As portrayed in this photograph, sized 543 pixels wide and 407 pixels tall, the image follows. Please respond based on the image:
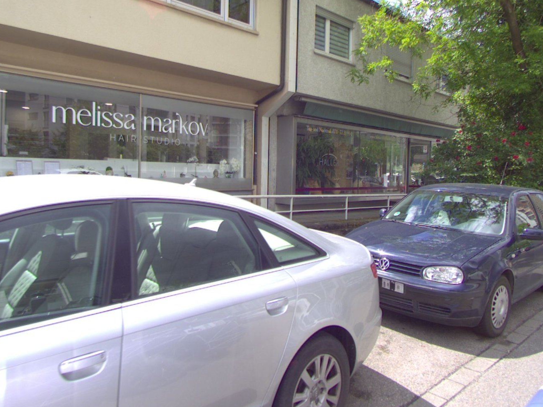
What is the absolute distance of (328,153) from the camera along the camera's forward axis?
12.4 metres

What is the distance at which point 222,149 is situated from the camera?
1149 centimetres

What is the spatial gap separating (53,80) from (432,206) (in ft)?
21.6

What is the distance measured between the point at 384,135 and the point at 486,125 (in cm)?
354

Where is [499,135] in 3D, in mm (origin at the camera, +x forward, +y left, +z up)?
(11352, -5804, 1706)

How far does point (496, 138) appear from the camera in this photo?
445 inches

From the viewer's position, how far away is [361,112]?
1319 cm

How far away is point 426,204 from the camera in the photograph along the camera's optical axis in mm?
6835

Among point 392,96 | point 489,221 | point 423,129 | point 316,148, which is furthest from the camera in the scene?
point 423,129

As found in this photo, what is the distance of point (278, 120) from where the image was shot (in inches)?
455

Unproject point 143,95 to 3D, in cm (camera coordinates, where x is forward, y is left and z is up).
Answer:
(803, 260, 210)

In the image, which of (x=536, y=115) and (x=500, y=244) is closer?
(x=500, y=244)

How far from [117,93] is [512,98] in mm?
10420

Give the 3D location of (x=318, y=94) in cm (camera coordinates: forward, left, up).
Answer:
(1140, -126, 286)

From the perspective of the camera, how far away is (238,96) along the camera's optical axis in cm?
1044

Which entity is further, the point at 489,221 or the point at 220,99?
the point at 220,99

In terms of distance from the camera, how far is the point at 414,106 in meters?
15.2

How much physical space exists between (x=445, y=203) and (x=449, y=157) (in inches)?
229

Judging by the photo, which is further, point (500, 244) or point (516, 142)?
point (516, 142)

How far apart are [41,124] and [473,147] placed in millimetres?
12907

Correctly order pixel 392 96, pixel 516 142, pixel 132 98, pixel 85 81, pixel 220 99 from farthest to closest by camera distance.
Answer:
pixel 392 96
pixel 516 142
pixel 220 99
pixel 132 98
pixel 85 81

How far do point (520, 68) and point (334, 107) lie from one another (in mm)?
4441

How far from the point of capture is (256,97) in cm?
1088
